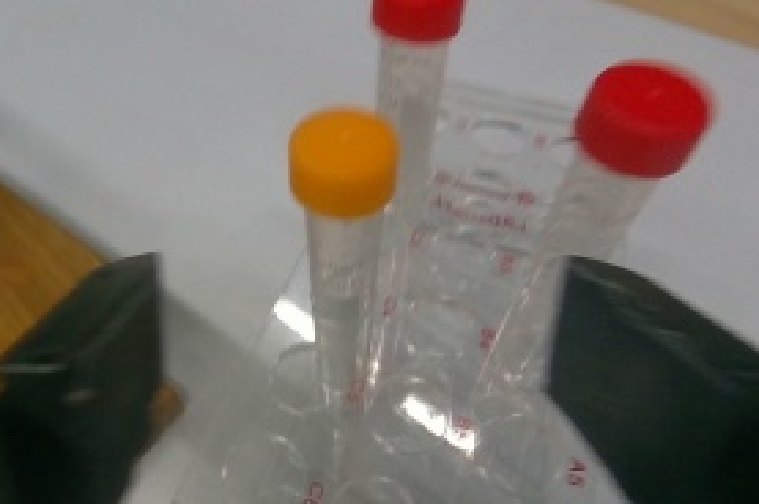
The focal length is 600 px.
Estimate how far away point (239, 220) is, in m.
0.261
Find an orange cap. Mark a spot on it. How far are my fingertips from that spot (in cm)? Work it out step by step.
Where the fingertips would meet: at (344, 297), depth ≈ 11.2 cm
Orange cap: at (343, 146), depth ≈ 10.9 cm
Forward = object depth - fingertip depth = 10.9 - 11.2 = -0.3 cm
Right of the fingertips ≈ 0.0 cm
Down from the fingertips ≈ -2.8 cm
Distance = sqrt(forward^2 + right^2 + down^2) = sqrt((-0.3)^2 + 0.0^2 + (-2.8)^2) = 2.8 cm
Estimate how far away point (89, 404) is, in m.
0.066
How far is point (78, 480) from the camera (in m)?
0.068
